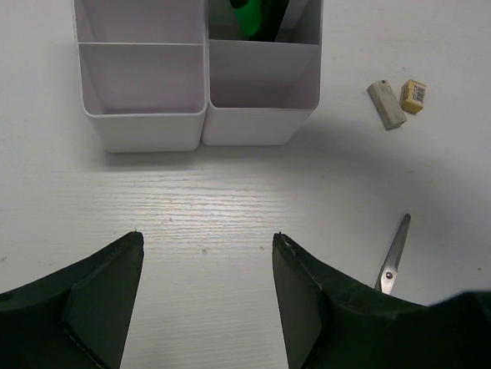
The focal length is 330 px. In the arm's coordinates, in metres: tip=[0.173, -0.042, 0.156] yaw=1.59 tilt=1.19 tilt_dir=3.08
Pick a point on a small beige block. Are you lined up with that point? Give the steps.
Small beige block: pixel (380, 92)
Going straight down, the gripper lands at: (183, 271)
Gap right in the picture ≈ 0.212 m
Gap up in the picture ≈ 0.197 m
Picture right, in the arm's axes = (cos(yaw), sin(yaw)) = (cos(1.59), sin(1.59)) = (-0.019, 1.000)
Picture up, in the arm's axes = (-sin(yaw), cos(yaw)) = (-1.000, -0.019)
Move = gap right * picture right + gap up * picture up = 0.212 * (-0.019, 1.000) + 0.197 * (-1.000, -0.019) = (-0.201, 0.208) m
Goal = tip + move = (0.173, -0.042) + (-0.201, 0.208) = (-0.028, 0.166) m
Length of the move = sqrt((-0.201)^2 + 0.208^2) = 0.289 m
Lined up (within 0.02 m)? 0.289 >= 0.02, so no
